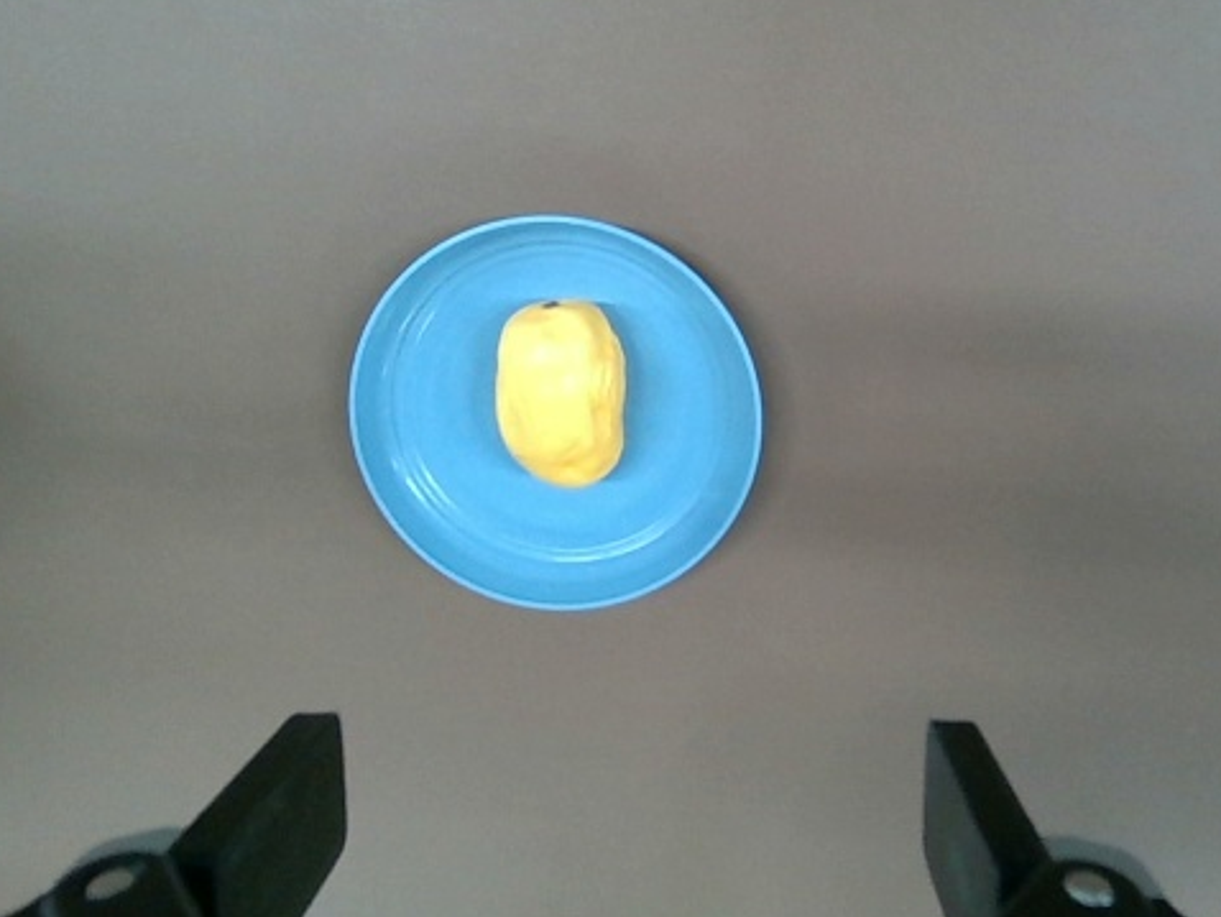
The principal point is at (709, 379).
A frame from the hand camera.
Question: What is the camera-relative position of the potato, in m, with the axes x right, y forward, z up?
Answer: (-0.064, 0.438, -0.007)

